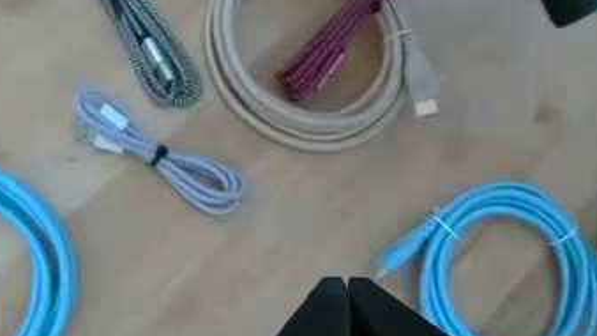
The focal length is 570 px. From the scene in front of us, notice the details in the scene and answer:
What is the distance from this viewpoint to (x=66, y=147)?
329 millimetres

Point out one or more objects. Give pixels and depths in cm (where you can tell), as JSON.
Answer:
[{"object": "small light-blue coil", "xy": [514, 271], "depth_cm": 40.3}, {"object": "small lilac cable", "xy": [159, 163]}]

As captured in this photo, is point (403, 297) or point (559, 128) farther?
point (559, 128)

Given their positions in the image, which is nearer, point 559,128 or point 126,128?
point 126,128

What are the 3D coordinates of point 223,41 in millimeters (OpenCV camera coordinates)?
(-47, -77, 357)

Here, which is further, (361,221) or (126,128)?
(361,221)

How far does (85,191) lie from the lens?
327 millimetres

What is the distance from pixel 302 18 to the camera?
0.386m

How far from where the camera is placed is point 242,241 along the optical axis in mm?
350

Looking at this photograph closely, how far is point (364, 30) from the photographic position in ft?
1.303

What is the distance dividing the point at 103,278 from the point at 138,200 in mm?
49

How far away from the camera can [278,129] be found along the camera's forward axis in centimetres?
36.7

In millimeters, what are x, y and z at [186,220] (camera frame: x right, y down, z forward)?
(-67, 32, 341)

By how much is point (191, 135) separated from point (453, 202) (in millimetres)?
178

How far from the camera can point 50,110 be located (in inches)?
12.97

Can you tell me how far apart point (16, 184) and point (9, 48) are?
3.26 inches

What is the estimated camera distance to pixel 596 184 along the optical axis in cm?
43.6

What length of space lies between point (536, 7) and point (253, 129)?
246mm
